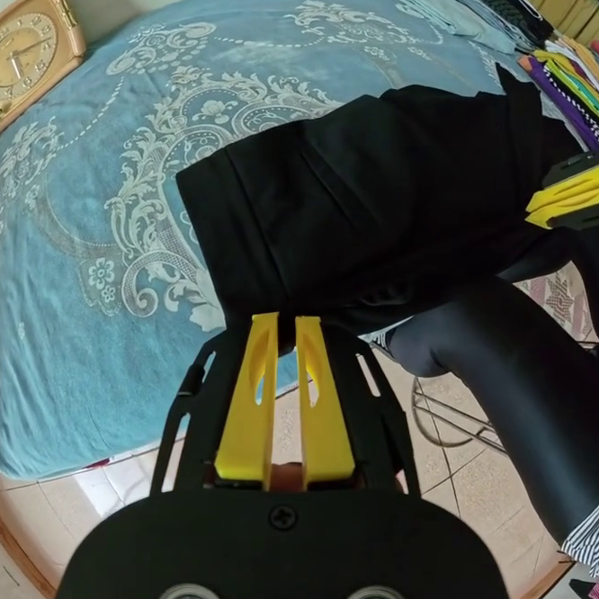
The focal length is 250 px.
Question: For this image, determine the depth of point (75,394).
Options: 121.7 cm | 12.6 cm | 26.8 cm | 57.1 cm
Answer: 26.8 cm

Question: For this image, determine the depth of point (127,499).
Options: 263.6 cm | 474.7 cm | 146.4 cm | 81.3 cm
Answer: 81.3 cm

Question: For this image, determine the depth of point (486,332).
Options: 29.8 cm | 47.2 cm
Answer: 29.8 cm

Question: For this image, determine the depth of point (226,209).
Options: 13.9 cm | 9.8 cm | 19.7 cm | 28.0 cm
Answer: 28.0 cm

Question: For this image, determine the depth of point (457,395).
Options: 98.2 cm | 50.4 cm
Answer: 98.2 cm

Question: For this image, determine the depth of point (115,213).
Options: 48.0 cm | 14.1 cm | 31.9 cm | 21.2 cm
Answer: 31.9 cm

